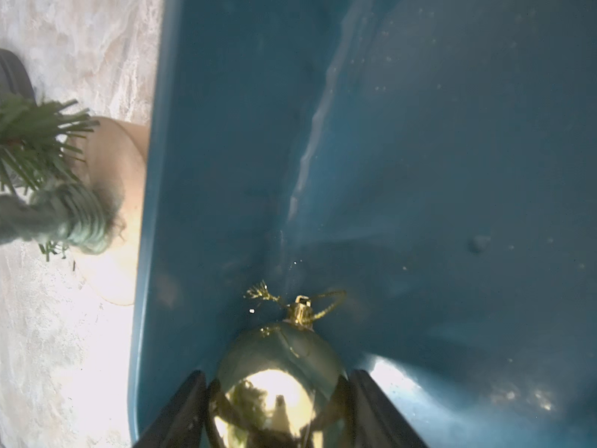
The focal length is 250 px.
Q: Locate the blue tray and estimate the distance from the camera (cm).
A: (433, 155), 9.2cm
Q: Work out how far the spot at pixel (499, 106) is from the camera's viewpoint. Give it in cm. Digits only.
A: 8.5
